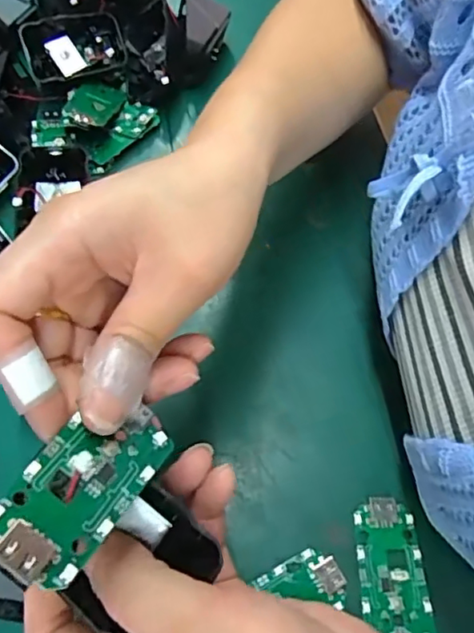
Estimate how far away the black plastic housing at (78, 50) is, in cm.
40.8
